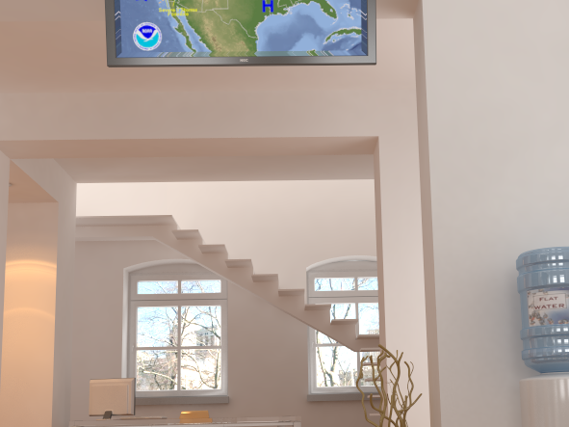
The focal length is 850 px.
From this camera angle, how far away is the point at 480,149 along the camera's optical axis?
4423 mm

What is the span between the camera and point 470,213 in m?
4.34

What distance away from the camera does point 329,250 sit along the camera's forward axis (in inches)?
426

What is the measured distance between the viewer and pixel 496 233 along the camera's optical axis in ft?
14.2

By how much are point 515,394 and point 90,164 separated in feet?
19.9

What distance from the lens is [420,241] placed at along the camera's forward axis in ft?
22.3

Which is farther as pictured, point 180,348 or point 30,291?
point 180,348

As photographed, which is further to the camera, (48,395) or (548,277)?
(48,395)

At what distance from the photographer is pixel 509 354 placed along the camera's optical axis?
13.7ft

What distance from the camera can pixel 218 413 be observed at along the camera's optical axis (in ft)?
34.0

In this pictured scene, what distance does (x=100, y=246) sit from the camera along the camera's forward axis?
35.7 feet

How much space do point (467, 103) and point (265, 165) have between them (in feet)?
15.9

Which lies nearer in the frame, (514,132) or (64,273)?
(514,132)

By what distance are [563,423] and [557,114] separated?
166 centimetres

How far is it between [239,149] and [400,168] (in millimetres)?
1399

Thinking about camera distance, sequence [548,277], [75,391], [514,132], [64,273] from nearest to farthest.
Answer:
[548,277]
[514,132]
[64,273]
[75,391]

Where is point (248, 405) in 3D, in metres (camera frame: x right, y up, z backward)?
(-0.44, -2.35, -10.38)

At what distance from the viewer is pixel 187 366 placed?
12.6 metres

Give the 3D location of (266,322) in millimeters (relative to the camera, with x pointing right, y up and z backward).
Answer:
(-227, -1359, -10614)

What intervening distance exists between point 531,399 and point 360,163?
18.2 feet

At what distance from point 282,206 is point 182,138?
159 inches

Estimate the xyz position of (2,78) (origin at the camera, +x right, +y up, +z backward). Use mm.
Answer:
(-2195, 1044, -6843)

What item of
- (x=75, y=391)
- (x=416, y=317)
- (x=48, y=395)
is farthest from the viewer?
(x=75, y=391)
